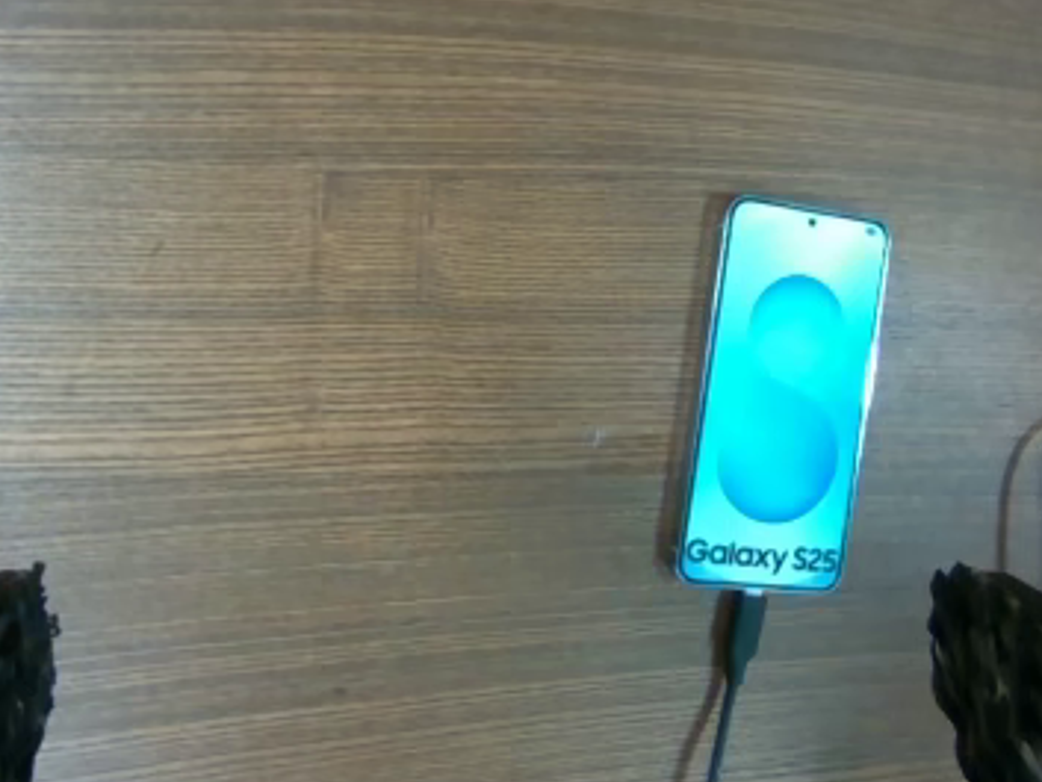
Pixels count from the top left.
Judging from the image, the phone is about 14.6 cm long.
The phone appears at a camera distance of 36.4 cm.
